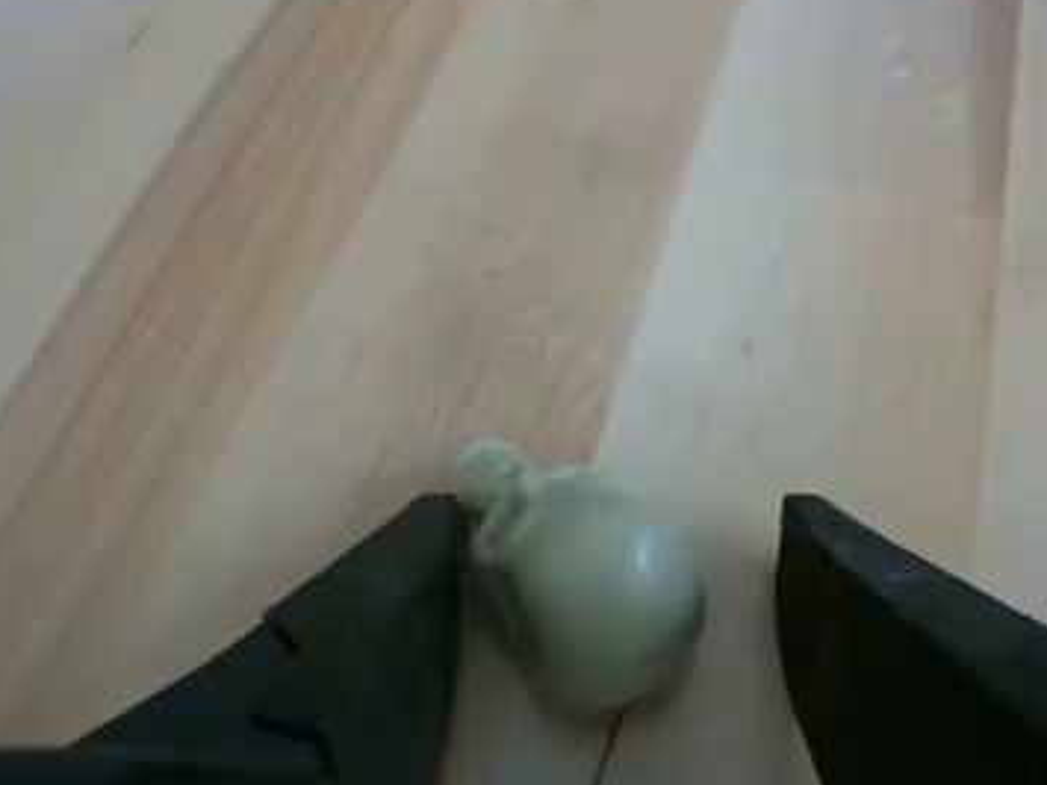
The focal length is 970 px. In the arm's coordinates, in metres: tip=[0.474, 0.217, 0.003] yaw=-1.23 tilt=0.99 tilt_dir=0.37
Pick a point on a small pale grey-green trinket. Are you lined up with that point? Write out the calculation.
Small pale grey-green trinket: at (591, 588)
Spot straight below the gripper: (637, 553)
Gap right in the picture ≈ -0.006 m
Gap up in the picture ≈ -0.010 m
Picture right, in the arm's axes = (cos(yaw), sin(yaw)) = (cos(-1.23), sin(-1.23)) = (0.334, -0.942)
Picture up, in the arm's axes = (-sin(yaw), cos(yaw)) = (0.942, 0.334)
Move = gap right * picture right + gap up * picture up = -0.006 * (0.334, -0.942) + (-0.010) * (0.942, 0.334) = (-0.011, 0.002) m
Goal = tip + move = (0.474, 0.217) + (-0.011, 0.002) = (0.463, 0.219) m
Distance to move = sqrt((-0.011)^2 + 0.002^2) = 0.011 m
Lined up (within 0.02 m)? 0.011 < 0.02, so yes
